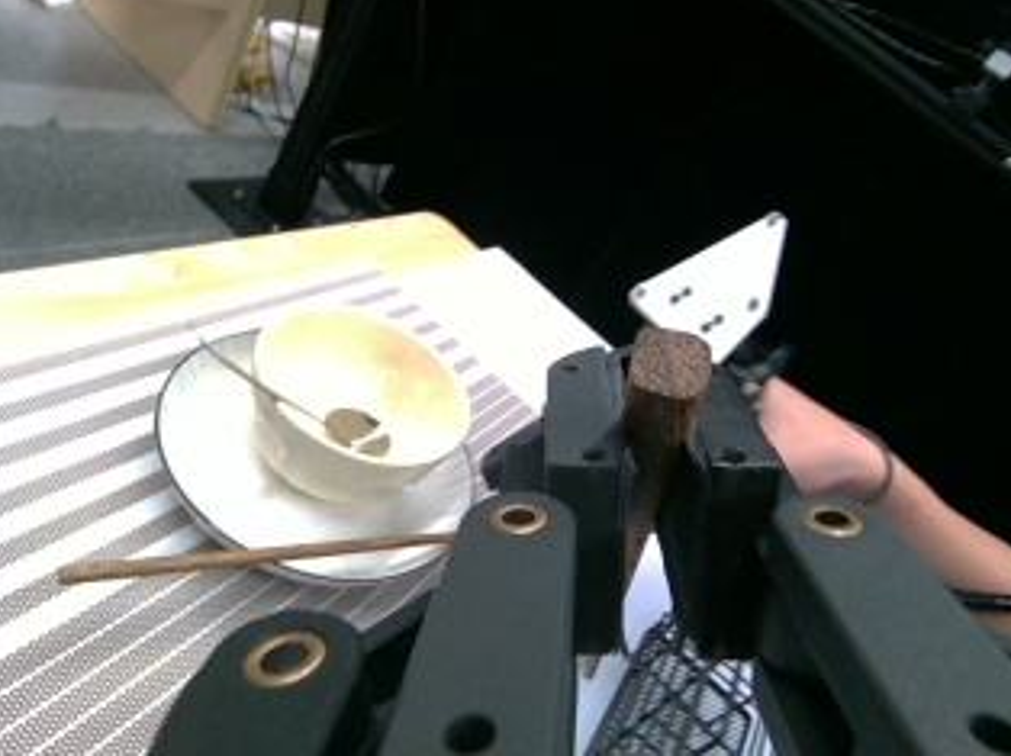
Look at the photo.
Please compare the bowl at (339, 358) and the plate at (255, 513) and say which is nearer to the camera. plate
Tell me which of the chopstick at (78, 571) and the metal spoon at (349, 426) sits nearer to the lens. chopstick
From this photo, how wide is the bowl at (339, 358)? I need it in cm. Digits only. 11.9
